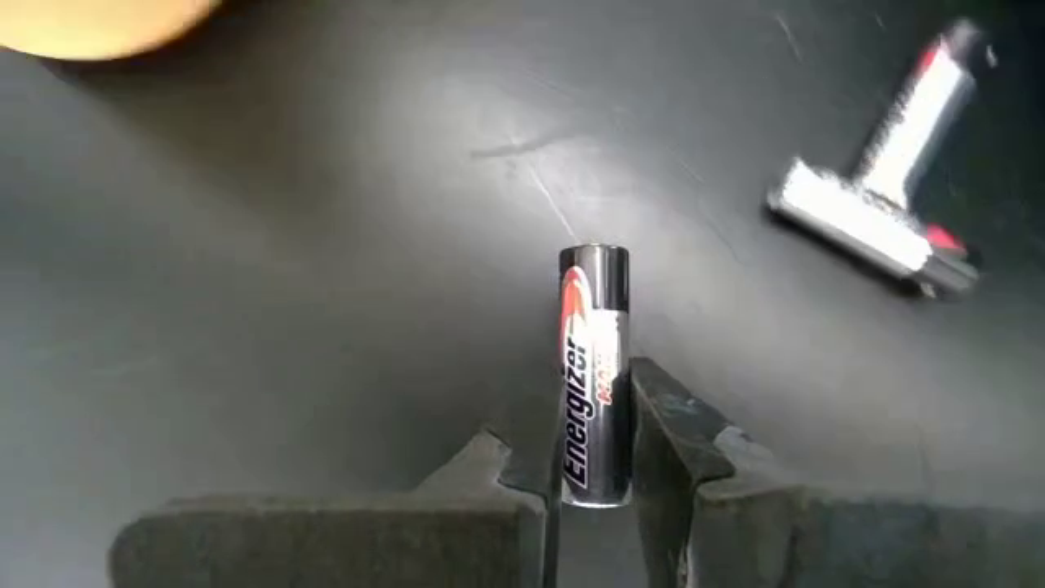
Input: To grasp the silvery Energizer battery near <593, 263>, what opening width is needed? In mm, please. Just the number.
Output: 12
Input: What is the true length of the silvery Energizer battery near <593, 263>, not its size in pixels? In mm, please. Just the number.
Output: 46
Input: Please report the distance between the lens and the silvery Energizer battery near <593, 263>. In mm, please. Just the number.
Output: 95
